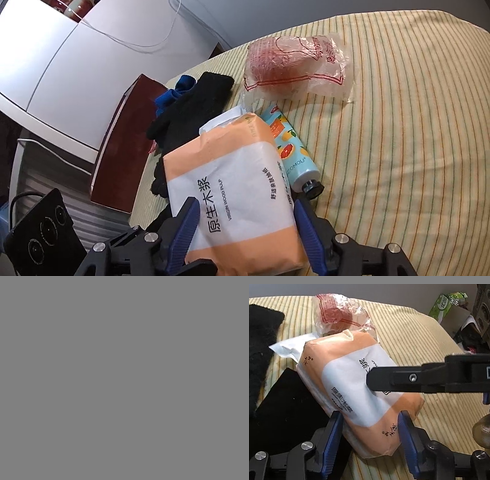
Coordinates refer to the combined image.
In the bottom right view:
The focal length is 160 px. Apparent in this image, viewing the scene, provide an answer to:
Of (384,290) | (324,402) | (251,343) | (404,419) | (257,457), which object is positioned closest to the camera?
(257,457)

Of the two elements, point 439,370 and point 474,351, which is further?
point 474,351

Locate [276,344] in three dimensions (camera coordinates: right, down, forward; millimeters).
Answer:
(-110, -42, 163)

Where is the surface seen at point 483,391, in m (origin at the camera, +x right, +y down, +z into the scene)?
(0.057, 0.005, 0.067)

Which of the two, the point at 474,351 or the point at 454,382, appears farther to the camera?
the point at 474,351

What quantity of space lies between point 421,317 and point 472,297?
2.495ft

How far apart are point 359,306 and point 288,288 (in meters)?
0.508

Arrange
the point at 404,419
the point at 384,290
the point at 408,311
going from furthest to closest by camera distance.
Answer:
the point at 384,290 > the point at 408,311 > the point at 404,419

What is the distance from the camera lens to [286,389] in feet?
0.500

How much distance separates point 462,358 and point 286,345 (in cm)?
17.8

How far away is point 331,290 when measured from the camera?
1.971ft

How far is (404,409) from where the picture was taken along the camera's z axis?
130 mm

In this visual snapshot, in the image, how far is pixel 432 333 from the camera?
36.0 centimetres

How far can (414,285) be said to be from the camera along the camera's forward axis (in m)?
0.671

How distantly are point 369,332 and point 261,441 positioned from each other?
20.8cm

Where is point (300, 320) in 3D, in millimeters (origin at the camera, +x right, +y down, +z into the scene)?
(-118, -103, 243)

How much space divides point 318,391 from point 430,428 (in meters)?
0.147

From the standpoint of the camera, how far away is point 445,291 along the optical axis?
0.727 m

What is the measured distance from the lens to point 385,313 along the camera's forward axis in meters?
0.342

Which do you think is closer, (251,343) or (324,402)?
(324,402)

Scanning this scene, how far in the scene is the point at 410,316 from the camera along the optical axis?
0.380 metres

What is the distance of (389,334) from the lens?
296 millimetres

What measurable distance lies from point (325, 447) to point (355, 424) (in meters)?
0.038
